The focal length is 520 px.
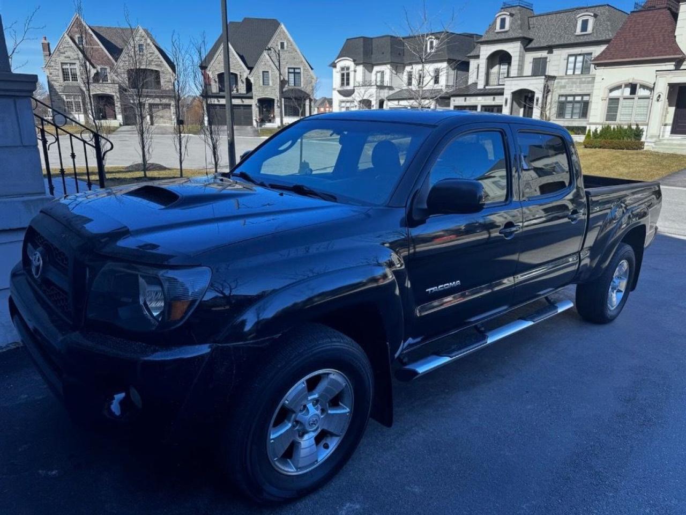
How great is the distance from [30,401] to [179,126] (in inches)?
491

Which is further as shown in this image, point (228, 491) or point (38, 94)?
point (38, 94)

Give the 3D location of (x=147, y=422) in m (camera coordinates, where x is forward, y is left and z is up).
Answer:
(2.17, 0.82, -0.70)

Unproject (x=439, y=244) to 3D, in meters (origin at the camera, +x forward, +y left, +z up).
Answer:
(3.05, -0.57, 0.08)

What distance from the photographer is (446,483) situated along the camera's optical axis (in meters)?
2.82

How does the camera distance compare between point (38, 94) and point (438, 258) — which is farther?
point (38, 94)

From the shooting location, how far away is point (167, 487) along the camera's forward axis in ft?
8.77

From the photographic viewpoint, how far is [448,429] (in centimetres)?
332

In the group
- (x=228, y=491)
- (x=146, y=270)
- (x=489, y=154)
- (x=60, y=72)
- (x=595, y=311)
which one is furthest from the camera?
(x=60, y=72)

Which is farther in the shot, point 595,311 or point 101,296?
point 595,311

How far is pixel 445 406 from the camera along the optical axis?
359 cm

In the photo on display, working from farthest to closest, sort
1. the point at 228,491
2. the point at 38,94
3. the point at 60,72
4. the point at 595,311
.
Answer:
the point at 60,72 → the point at 38,94 → the point at 595,311 → the point at 228,491

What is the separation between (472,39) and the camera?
5709cm

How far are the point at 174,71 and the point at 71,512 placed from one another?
15.2 metres

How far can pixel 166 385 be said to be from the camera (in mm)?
2088

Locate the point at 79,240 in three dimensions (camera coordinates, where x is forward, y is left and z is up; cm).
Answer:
(243, 124, 8)

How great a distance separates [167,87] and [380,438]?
28953mm

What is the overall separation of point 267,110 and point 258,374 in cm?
5687

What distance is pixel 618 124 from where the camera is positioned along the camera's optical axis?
32969 millimetres

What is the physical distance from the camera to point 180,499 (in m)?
2.60

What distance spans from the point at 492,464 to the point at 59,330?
95.1 inches

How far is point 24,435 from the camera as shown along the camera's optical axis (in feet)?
10.0

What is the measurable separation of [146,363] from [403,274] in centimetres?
141
